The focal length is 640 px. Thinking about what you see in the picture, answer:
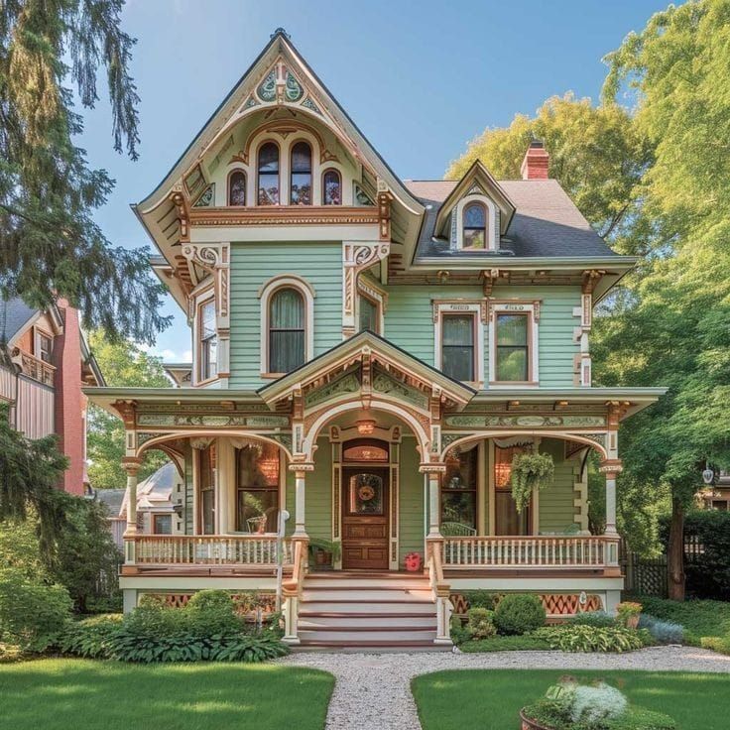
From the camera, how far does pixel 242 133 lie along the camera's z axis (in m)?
13.0

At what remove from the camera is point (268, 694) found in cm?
736

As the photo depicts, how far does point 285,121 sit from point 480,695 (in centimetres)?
1083

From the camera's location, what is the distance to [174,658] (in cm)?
905

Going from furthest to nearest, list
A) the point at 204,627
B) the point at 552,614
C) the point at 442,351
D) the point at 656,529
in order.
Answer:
1. the point at 656,529
2. the point at 442,351
3. the point at 552,614
4. the point at 204,627

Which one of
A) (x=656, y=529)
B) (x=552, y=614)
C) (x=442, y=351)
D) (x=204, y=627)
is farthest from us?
(x=656, y=529)

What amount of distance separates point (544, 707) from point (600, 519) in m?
13.5

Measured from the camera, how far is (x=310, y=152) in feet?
43.1

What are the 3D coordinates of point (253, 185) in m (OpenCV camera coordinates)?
(-2.28, -3.66, 13.09)

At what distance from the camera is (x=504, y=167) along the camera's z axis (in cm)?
2775

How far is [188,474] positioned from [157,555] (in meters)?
2.52

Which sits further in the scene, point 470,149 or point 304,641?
point 470,149

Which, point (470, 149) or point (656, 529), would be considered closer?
point (656, 529)

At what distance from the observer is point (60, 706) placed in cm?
700

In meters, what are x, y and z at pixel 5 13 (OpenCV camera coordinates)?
(-4.49, -4.39, 7.98)

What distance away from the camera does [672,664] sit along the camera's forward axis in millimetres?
9211

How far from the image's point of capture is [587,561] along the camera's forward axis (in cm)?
1194

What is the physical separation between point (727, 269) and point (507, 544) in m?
8.00

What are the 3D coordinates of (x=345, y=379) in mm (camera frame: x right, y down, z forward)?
(-343, 255, 11344)

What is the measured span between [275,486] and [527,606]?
17.8 ft

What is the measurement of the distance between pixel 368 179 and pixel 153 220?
433 cm

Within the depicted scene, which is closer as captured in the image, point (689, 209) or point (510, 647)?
point (510, 647)

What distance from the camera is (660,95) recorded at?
1658cm
